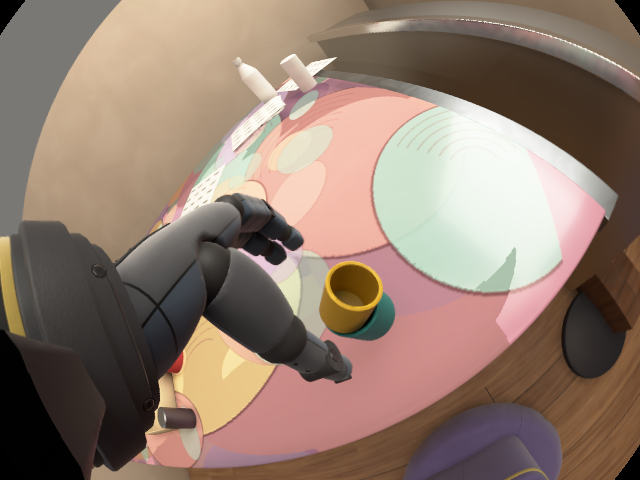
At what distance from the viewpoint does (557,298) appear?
50.8cm

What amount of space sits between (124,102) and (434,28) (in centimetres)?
151.2

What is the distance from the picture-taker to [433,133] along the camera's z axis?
27.5cm

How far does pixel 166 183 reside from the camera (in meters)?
1.267

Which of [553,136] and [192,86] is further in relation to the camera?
[192,86]

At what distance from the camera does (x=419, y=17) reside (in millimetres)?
347

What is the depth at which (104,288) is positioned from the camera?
3.0cm

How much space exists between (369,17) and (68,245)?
1160 mm

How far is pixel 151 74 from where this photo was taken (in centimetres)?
79.0

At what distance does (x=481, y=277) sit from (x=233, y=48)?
1.478 metres

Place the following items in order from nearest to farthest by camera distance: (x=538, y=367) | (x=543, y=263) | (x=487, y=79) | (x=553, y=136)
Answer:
1. (x=543, y=263)
2. (x=553, y=136)
3. (x=487, y=79)
4. (x=538, y=367)

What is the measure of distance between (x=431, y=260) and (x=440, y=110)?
0.250 m

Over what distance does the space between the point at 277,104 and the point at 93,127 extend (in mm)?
1260

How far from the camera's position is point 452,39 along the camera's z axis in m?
0.350

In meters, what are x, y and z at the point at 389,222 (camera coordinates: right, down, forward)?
(0.080, -0.020, 0.255)

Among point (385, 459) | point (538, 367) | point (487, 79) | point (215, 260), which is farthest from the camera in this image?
point (385, 459)

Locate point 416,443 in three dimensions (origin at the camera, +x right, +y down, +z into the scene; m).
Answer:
(0.365, 0.769, 0.566)

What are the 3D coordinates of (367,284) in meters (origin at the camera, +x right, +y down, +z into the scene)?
(0.038, 0.036, 0.178)

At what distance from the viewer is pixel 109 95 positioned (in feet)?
2.364

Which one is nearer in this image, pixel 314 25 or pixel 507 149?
pixel 507 149

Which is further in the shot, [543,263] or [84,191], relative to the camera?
[84,191]

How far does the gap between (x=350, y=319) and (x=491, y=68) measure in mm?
632

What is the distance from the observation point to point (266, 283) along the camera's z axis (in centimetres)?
7.6
